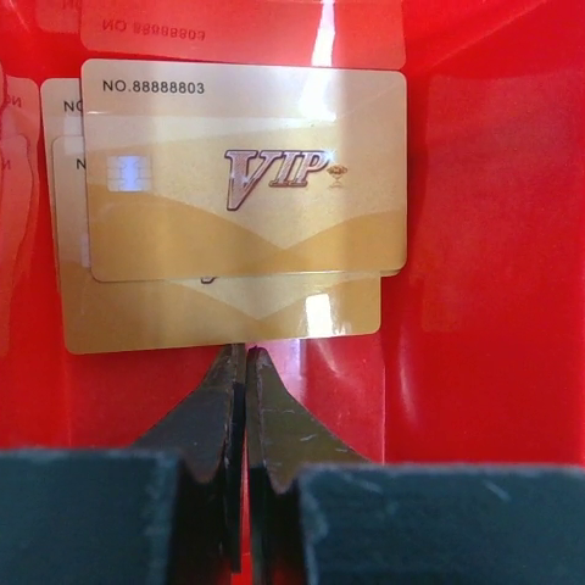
how wide would u say the gold credit card seen at (248, 155) is
Use m.
Somewhere near 0.052 meters.
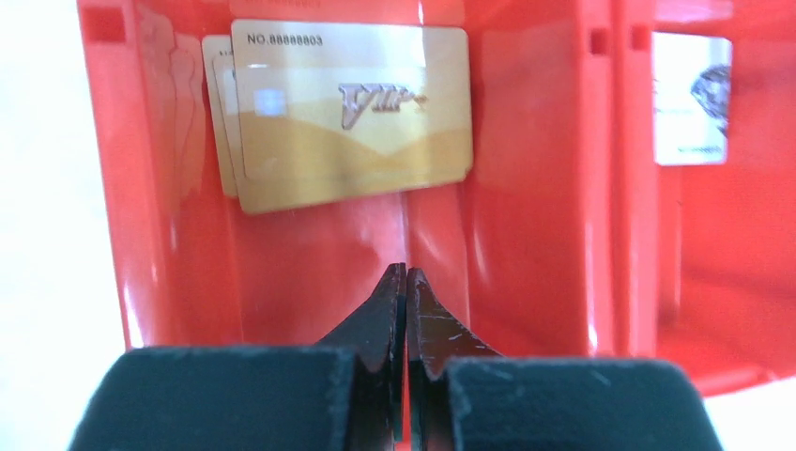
how wide would u say the gold card seen at (355, 89) is
Use m.
Somewhere near 0.060 meters.
